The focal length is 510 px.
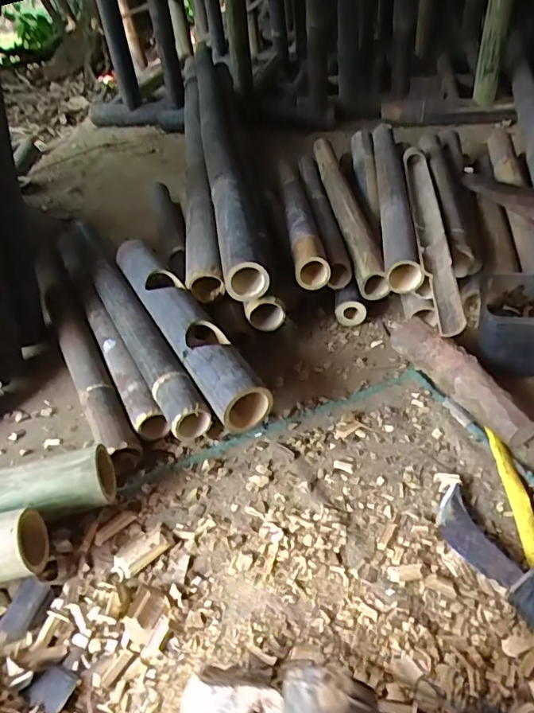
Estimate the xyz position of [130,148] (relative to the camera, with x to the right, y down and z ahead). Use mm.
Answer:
(-452, -689, 1692)

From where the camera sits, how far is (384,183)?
3.378 feet

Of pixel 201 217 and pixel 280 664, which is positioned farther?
pixel 201 217

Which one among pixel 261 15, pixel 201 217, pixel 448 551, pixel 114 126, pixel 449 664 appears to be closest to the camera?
pixel 449 664

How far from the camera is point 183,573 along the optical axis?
0.594 m

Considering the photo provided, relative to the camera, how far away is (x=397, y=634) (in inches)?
20.73

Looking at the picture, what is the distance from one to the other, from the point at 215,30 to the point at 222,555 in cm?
237.2

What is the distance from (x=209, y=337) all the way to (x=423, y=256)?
0.355 m

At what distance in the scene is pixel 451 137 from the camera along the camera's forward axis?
1.300 m

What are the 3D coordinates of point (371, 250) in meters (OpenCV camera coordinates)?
(0.177, -0.180, 0.866)

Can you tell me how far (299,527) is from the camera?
625 millimetres

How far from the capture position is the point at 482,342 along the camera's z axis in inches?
28.75

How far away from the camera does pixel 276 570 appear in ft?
1.938

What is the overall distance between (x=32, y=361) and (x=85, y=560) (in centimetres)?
42.7

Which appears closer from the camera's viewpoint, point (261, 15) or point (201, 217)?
point (201, 217)

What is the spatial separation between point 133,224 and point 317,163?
18.95 inches

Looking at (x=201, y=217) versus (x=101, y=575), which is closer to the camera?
(x=101, y=575)

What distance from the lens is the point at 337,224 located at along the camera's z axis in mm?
1004

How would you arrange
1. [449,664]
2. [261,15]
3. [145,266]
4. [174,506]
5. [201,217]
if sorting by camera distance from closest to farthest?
[449,664] → [174,506] → [145,266] → [201,217] → [261,15]

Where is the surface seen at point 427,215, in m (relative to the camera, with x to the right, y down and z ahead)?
(0.287, -0.252, 0.914)

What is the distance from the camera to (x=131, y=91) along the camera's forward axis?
175.6 cm

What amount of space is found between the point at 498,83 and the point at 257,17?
41.61 inches

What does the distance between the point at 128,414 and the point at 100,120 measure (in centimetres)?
149.5
